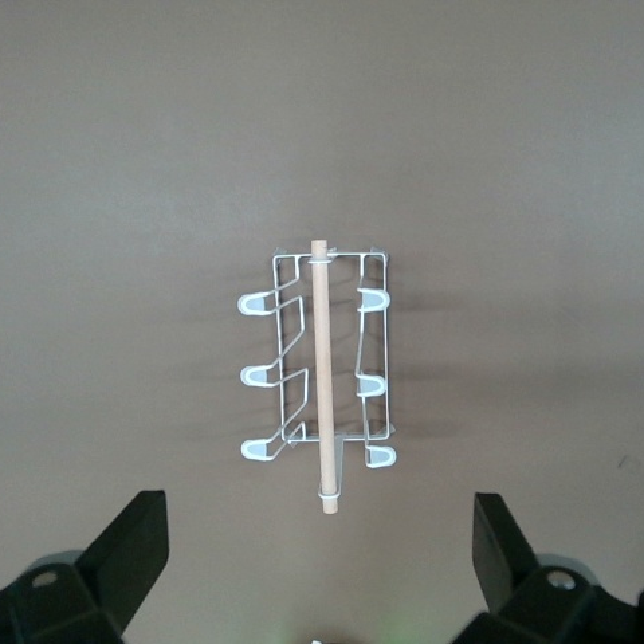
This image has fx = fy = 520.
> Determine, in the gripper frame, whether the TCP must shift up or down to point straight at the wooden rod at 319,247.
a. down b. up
b
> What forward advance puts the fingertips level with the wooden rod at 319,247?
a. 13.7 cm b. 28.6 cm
b
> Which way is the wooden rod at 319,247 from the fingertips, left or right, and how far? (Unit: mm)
Left: 18 mm
